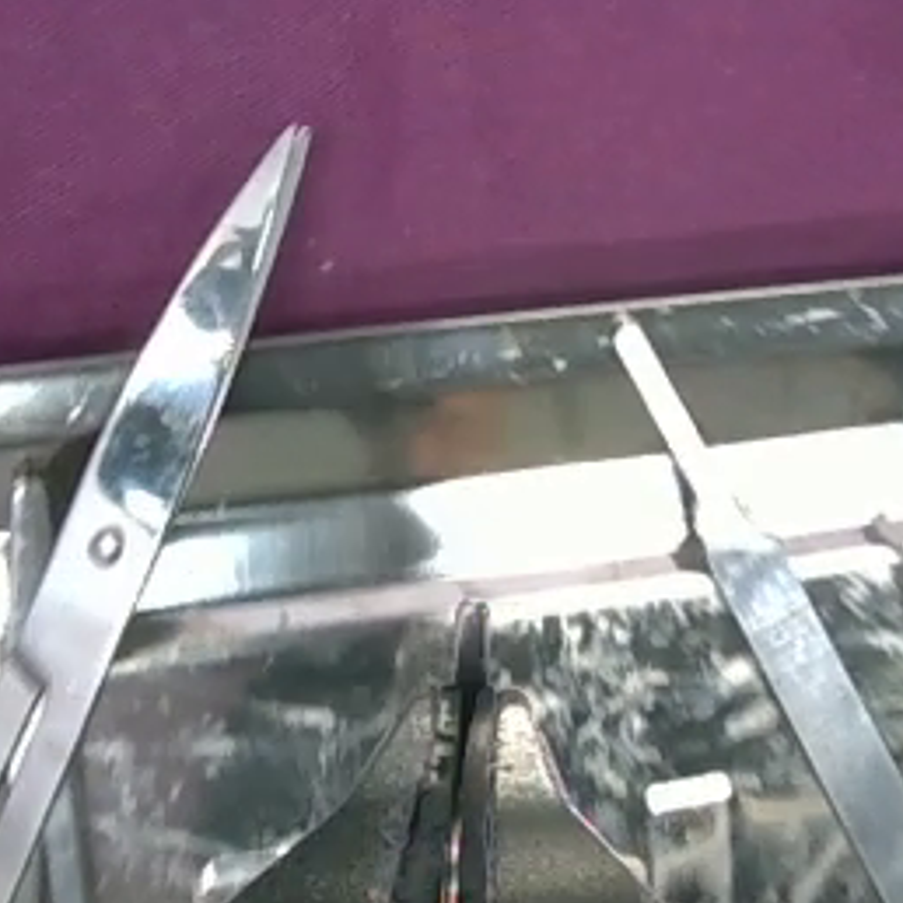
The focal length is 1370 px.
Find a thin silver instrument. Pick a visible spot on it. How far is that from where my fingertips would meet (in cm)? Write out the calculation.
Where the fingertips would meet: pixel (475, 699), depth ~ 14.8 cm
Thin silver instrument: pixel (43, 698), depth ~ 15.1 cm
Forward = object depth - fingertip depth = 15.1 - 14.8 = 0.3 cm
Right of the fingertips ~ -4.8 cm
Down from the fingertips ~ 0.1 cm
Straight-line distance = sqrt(forward**2 + right**2 + down**2) = sqrt(0.3**2 + (-4.8)**2 + 0.1**2) = 4.8 cm
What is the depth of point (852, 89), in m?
0.157
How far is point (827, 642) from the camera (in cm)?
17.7
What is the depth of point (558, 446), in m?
0.162
